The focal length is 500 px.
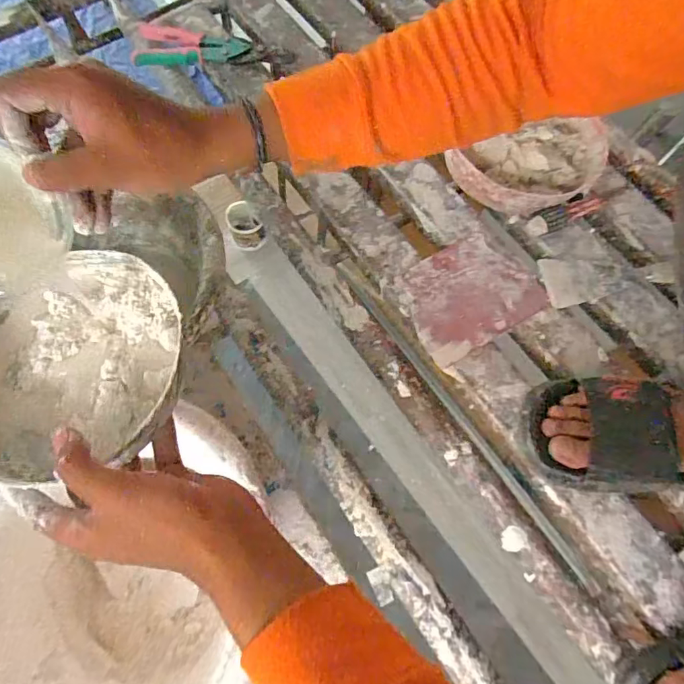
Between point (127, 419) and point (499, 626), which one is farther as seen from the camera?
point (499, 626)

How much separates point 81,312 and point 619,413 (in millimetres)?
527

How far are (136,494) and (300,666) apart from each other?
118mm

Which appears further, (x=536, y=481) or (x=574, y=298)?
(x=574, y=298)

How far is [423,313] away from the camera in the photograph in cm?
60.8

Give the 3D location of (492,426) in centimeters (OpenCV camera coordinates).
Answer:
(16.8, 9.3, 58.0)

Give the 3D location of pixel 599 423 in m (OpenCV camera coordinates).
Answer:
(0.268, 0.083, 0.547)

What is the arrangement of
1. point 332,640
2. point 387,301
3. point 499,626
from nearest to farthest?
point 332,640, point 387,301, point 499,626

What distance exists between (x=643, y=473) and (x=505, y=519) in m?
0.145

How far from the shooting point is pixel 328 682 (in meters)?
0.236

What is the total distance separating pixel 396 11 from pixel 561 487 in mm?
765

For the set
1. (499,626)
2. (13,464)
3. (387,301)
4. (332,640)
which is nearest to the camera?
(332,640)

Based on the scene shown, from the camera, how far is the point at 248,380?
0.603 metres

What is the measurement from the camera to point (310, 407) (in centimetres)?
58.2

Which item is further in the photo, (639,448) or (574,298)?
(574,298)

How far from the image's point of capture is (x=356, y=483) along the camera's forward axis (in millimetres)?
552

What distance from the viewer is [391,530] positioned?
0.546 m

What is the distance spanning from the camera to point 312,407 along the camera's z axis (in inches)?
22.92

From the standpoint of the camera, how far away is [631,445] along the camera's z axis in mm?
536

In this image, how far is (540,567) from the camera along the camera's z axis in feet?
1.786

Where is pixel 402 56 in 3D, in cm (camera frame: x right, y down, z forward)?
(4.0, -18.6, 31.0)

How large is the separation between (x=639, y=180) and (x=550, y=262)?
0.712ft

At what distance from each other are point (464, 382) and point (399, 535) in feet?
0.598
